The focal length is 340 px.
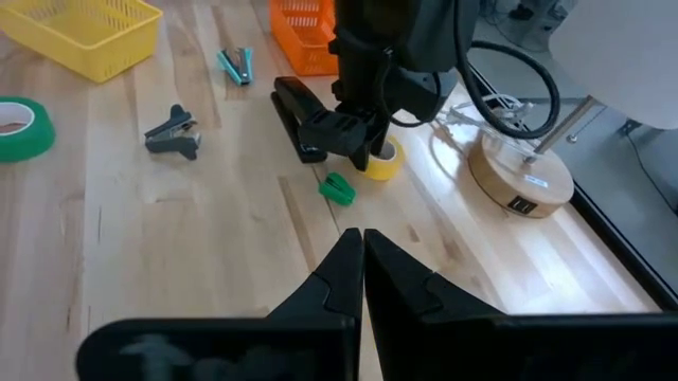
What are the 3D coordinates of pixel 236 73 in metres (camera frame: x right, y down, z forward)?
(-0.132, -0.153, 0.450)

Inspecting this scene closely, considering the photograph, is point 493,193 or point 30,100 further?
point 493,193

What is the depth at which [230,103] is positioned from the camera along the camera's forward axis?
42.9 cm

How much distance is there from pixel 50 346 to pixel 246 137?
0.836 feet

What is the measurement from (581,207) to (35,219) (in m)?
0.630

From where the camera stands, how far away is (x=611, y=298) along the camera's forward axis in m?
0.408

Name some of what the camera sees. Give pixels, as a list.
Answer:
- black stapler [299,119]

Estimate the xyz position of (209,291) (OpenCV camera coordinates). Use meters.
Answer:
(-0.107, 0.084, 0.285)

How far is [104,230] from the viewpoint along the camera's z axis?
293 millimetres

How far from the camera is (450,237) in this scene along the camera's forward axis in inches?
15.47

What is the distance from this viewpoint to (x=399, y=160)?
0.401 metres

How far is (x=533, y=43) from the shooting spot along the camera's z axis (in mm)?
3186

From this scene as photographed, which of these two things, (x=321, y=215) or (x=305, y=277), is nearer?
(x=305, y=277)

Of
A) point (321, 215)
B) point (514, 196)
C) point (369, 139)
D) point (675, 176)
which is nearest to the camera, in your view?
point (369, 139)

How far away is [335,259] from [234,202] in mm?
280

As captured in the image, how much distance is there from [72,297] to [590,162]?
3067 mm

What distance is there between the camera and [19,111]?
0.314 meters

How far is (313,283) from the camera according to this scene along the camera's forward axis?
0.071 m
